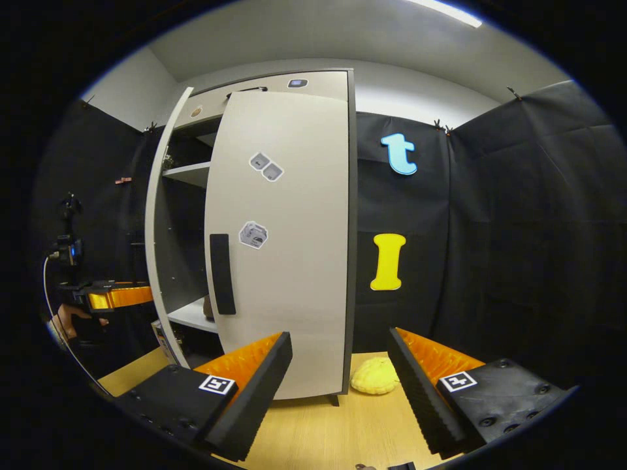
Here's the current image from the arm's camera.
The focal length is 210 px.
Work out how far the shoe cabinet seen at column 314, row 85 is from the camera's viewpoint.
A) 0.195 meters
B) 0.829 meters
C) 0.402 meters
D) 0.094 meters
C

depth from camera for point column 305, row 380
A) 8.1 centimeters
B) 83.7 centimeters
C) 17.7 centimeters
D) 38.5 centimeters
D

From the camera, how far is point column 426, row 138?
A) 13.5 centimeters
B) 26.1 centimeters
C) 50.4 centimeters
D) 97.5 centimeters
D

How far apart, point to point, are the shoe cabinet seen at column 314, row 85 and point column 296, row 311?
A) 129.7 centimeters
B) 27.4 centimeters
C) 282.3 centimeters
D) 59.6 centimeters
D

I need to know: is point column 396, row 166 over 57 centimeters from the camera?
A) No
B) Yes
B

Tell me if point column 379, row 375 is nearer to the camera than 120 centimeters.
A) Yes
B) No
A

